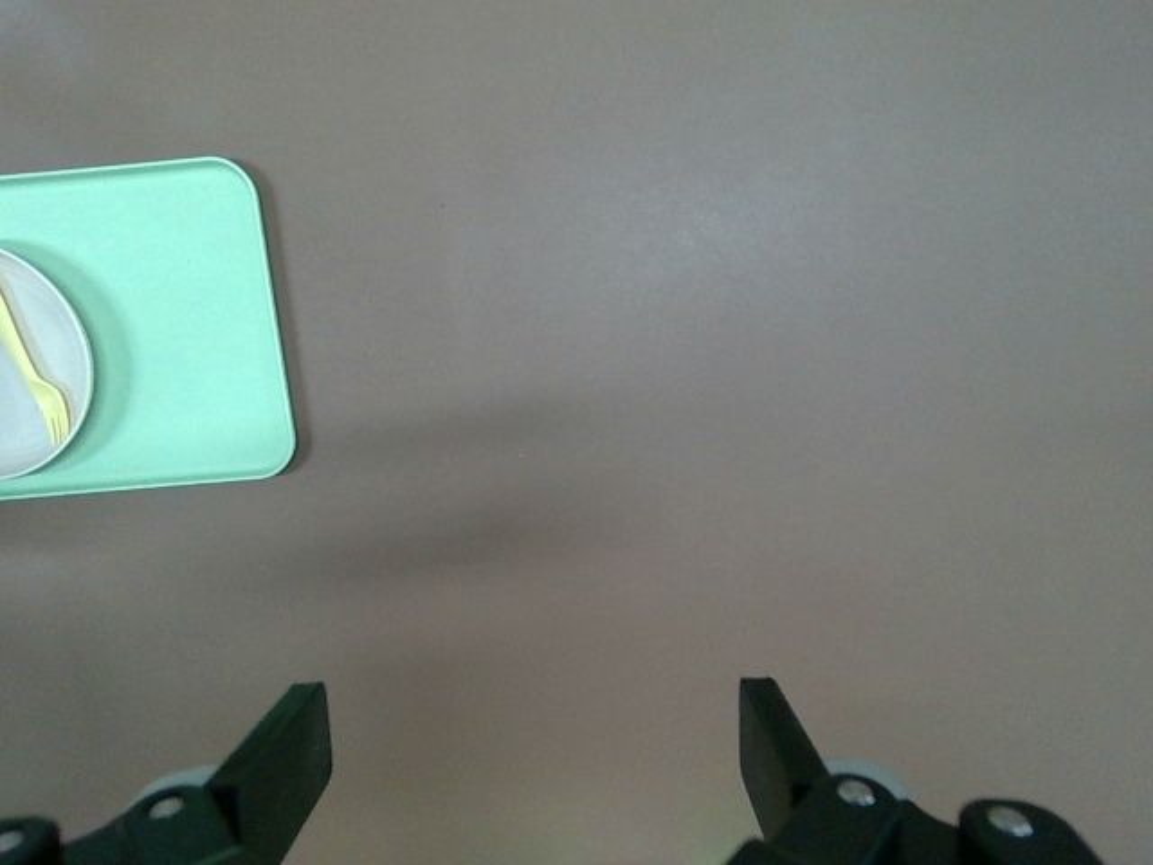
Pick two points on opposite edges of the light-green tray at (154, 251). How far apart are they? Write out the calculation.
Physical size ≈ 26.9 cm
Edges: (122, 166), (149, 487)
Apparent size = √((149 − 122)² + (487 − 166)²) = 322 px
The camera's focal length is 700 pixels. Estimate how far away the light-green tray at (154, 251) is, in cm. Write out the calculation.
Depth = focal length × physical size / apparent size = 700 × 26.9 / 322 = 58.5 cm
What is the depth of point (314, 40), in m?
0.543
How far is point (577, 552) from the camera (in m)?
0.615
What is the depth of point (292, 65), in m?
0.547
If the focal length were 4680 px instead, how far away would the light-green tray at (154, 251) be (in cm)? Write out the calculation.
Depth = focal length × physical size / apparent size = 4680 × 26.9 / 322 = 391.0 cm
